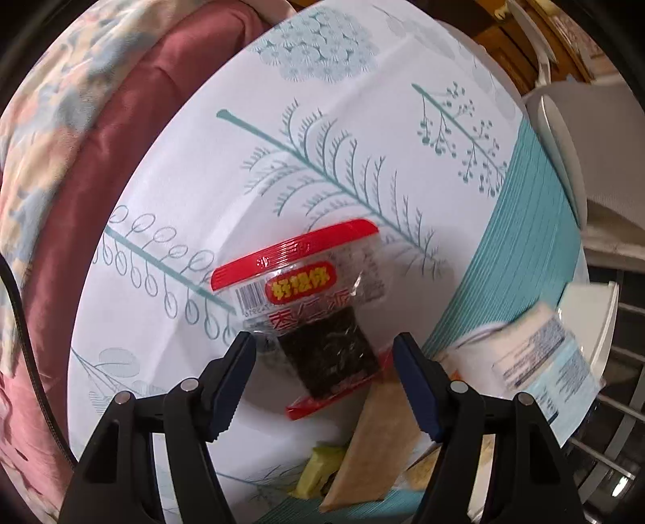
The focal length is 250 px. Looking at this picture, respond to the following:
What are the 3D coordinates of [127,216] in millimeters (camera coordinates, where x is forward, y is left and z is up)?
(100, 103, 30)

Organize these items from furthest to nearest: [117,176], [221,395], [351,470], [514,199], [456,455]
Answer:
[514,199], [351,470], [117,176], [221,395], [456,455]

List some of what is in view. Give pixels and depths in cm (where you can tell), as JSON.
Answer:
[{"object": "brown packet", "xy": [378, 439], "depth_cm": 12.8}, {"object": "clear red-edged seaweed packet", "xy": [311, 310]}, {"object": "tree-print desk", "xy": [201, 181], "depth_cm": 10.8}]

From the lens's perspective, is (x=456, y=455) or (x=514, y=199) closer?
(x=456, y=455)

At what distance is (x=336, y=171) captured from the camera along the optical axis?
12.4 cm

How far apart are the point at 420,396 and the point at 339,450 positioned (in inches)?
3.93

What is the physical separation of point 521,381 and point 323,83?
23.9 cm

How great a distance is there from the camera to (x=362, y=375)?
0.120 m

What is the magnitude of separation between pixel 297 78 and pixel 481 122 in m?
0.149

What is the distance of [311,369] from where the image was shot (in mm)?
115

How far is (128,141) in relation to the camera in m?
0.095

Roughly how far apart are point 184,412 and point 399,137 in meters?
0.168

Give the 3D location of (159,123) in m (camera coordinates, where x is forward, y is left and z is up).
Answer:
(0.098, 0.090, 0.084)

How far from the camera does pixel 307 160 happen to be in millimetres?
119

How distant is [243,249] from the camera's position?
118mm

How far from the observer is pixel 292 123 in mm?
114

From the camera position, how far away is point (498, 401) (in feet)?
0.218

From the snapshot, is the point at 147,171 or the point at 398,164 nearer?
the point at 147,171
